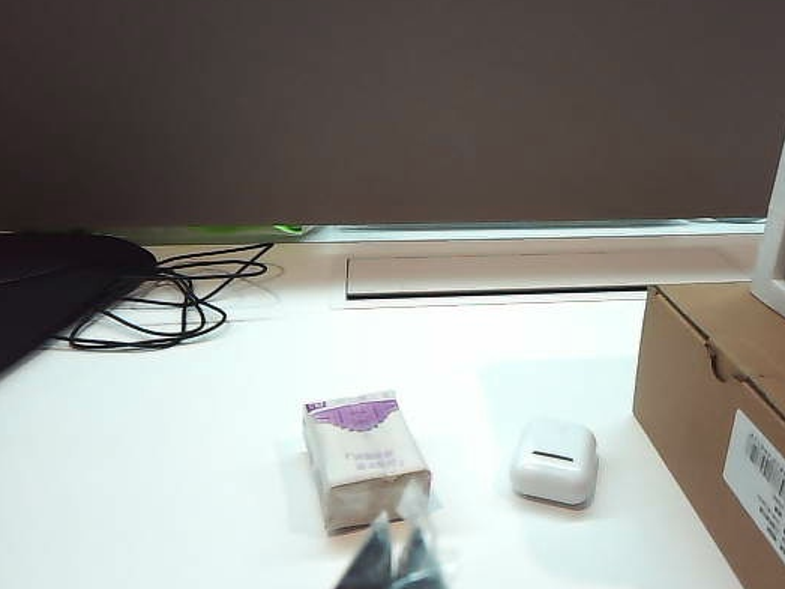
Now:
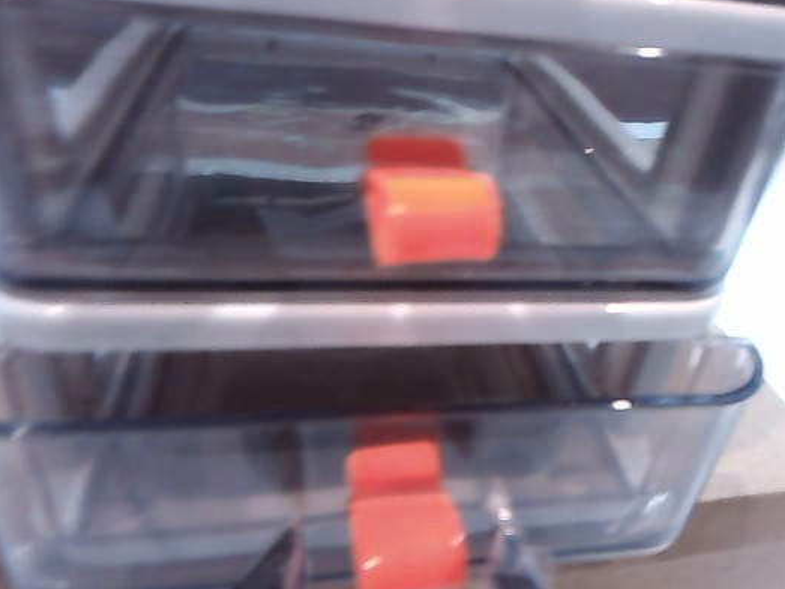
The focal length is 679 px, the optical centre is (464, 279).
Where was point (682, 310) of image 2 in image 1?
out of view
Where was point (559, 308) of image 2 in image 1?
out of view
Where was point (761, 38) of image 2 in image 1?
out of view
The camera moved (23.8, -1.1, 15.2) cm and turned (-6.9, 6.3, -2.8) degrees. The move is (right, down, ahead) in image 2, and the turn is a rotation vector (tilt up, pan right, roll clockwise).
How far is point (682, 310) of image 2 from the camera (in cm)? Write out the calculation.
Match in image 1: out of view, so can't triangulate
Estimated depth ≈ 13.0 cm
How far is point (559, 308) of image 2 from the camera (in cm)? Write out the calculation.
Match in image 1: out of view, so can't triangulate
Estimated depth ≈ 12.6 cm
